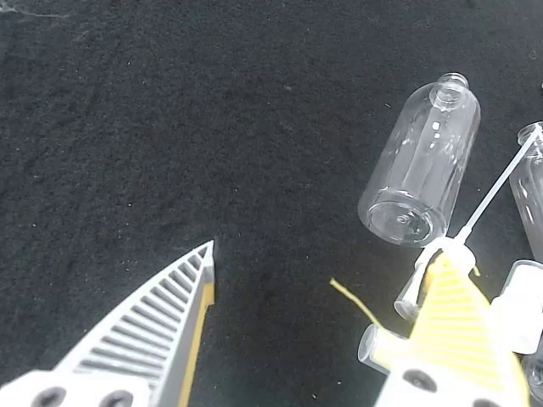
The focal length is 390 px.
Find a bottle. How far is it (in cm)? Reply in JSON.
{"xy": [405, 203], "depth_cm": 17.1}
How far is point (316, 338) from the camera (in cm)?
17.0
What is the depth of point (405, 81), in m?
0.265
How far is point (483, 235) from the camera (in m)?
0.213
